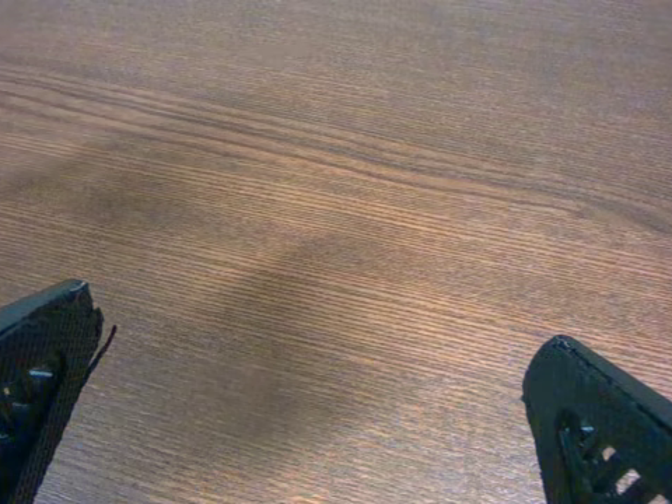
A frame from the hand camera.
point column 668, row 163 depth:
25.8 centimetres
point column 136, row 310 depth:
23.7 centimetres
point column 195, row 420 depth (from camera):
20.5 centimetres
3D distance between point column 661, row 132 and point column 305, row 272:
22.6 centimetres
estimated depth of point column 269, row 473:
19.1 centimetres
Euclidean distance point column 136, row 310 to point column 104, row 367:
3.2 centimetres
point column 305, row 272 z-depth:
24.0 centimetres
